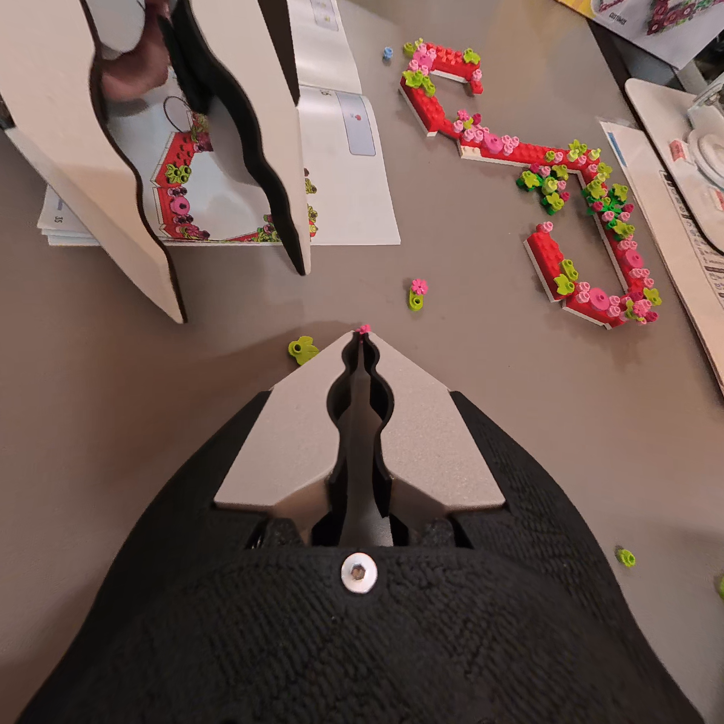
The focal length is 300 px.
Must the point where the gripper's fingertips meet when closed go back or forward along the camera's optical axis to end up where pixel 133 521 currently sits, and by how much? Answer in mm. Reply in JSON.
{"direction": "back", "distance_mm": 40}

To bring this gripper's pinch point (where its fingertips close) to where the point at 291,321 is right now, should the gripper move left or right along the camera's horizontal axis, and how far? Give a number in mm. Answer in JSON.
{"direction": "left", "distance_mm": 35}

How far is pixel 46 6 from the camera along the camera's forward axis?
76 mm

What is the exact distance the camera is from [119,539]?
0.11 metres

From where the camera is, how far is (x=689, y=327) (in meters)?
0.23

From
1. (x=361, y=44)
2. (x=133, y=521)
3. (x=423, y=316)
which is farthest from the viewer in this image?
(x=361, y=44)

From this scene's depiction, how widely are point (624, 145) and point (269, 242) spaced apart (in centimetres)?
35.7

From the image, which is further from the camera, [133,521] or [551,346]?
[551,346]

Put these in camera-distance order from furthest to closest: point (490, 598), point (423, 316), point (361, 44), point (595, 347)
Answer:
point (361, 44) → point (595, 347) → point (423, 316) → point (490, 598)

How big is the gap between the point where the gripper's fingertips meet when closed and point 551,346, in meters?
0.13

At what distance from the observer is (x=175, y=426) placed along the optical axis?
4.94 inches

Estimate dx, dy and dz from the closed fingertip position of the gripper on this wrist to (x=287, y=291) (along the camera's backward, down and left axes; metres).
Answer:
(-0.004, -0.023, 0.038)

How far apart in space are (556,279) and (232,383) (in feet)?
0.65

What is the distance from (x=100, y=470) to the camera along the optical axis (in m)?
0.12

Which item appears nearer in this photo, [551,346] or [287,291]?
[287,291]

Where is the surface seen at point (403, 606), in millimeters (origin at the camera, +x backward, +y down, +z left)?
(-46, 37, -6)

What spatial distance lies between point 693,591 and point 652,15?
0.57m

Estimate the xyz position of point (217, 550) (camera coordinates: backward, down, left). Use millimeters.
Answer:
(-57, 35, 27)

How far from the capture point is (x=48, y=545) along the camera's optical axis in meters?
0.10

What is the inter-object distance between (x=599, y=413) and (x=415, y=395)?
0.526 feet

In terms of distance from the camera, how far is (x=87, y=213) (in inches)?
3.61

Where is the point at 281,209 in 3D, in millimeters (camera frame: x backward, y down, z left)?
(-130, -66, 35)

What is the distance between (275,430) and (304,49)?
0.27 meters

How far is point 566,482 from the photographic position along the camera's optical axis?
0.17m

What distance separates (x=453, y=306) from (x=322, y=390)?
0.12 metres

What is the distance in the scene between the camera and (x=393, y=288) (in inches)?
6.89

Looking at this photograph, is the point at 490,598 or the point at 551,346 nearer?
the point at 490,598
